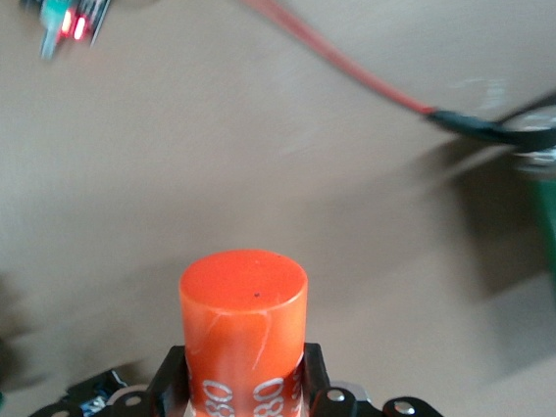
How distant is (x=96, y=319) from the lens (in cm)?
22.9

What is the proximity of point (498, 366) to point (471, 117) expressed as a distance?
187 millimetres

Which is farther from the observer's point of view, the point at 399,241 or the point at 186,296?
the point at 399,241

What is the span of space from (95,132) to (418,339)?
247mm

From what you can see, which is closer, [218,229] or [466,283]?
[218,229]

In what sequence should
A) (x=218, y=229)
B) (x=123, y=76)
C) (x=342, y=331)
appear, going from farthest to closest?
(x=342, y=331)
(x=218, y=229)
(x=123, y=76)

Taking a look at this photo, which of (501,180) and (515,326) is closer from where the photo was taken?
(501,180)

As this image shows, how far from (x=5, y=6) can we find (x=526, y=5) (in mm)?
280

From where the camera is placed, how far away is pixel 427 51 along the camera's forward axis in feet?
0.728

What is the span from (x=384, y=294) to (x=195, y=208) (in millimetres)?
137

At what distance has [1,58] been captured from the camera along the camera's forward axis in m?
0.191

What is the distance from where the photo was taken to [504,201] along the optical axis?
25.0cm

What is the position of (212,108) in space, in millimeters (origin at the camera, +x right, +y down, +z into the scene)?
(-37, -56, 212)

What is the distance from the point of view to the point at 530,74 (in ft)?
0.767

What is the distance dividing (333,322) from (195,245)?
0.348 feet

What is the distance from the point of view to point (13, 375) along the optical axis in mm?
230

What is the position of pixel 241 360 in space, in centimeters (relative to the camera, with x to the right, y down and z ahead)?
(-1.2, 5.0, 12.2)

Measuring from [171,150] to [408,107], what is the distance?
5.53 inches

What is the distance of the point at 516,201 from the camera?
0.825 feet

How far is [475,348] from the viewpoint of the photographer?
0.275 m

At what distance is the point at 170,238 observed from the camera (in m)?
0.225

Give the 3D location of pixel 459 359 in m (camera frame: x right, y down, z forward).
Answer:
(0.133, 0.111, 0.275)

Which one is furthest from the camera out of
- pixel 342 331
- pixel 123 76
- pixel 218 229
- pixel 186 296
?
pixel 342 331
